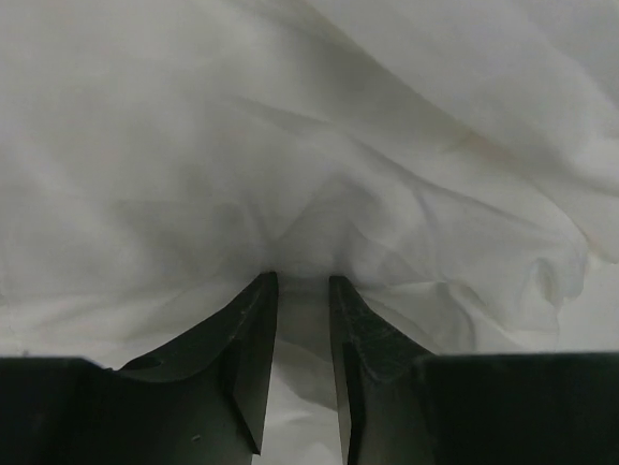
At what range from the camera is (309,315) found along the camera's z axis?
0.15 metres

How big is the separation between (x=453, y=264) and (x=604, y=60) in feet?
0.25

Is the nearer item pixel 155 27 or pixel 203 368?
pixel 203 368

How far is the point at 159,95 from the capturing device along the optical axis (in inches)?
5.27

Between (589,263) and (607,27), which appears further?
(589,263)

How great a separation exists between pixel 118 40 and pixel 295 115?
0.06 metres

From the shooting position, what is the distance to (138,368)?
71 mm

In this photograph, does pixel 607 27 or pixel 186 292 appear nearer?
pixel 607 27

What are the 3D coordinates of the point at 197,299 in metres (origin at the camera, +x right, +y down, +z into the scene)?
(-0.042, 0.025, 0.157)

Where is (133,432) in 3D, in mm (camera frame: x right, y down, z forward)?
(-19, 22, 46)

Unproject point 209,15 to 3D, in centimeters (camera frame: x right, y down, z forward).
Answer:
(-2.9, -6.2, 12.1)

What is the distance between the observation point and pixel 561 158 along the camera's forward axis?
130mm

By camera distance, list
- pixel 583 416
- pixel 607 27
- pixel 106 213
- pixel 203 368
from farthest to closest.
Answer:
1. pixel 106 213
2. pixel 607 27
3. pixel 203 368
4. pixel 583 416

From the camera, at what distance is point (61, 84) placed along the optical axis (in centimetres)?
13.3

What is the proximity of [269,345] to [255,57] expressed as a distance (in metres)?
0.09

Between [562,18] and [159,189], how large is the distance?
0.431ft

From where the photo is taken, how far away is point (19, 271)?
0.15 metres

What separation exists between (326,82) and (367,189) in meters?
0.04

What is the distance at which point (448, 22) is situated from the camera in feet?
0.39

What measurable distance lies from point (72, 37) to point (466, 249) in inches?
5.52

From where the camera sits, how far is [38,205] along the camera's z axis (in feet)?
0.46

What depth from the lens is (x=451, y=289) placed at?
15.1 cm

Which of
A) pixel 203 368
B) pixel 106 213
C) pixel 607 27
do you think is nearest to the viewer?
pixel 203 368
